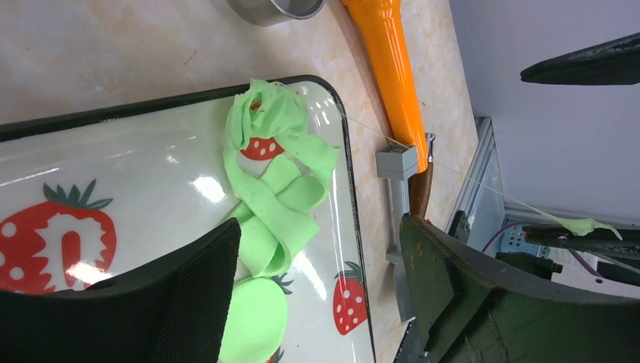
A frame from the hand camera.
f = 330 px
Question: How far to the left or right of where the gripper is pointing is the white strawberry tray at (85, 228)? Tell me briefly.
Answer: From here, 114 millimetres to the left.

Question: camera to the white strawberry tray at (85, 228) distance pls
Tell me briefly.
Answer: About 153 millimetres.

